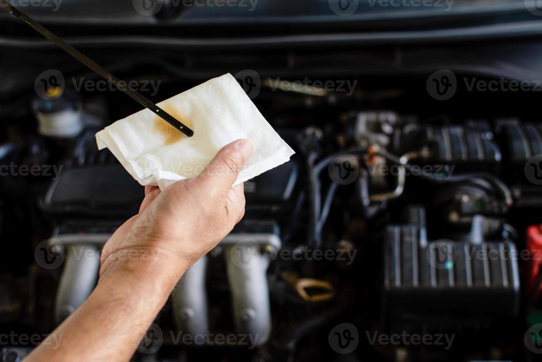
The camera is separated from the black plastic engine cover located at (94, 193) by 1.113 meters.
